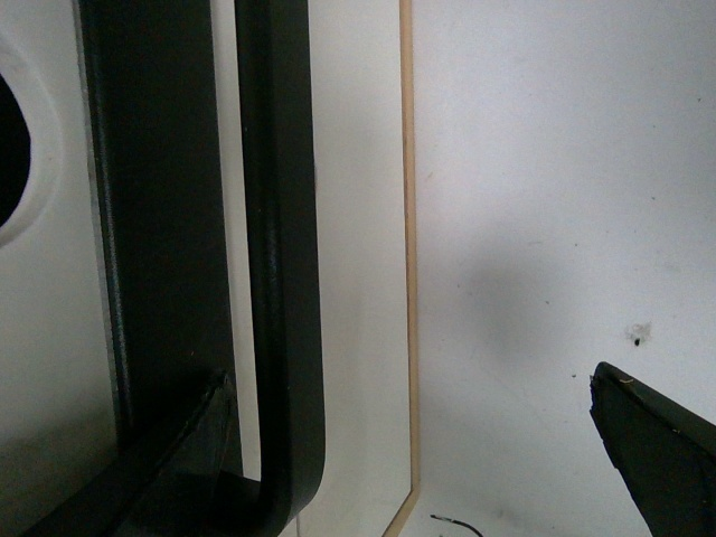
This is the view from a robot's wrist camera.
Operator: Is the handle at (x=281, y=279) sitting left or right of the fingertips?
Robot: Left.
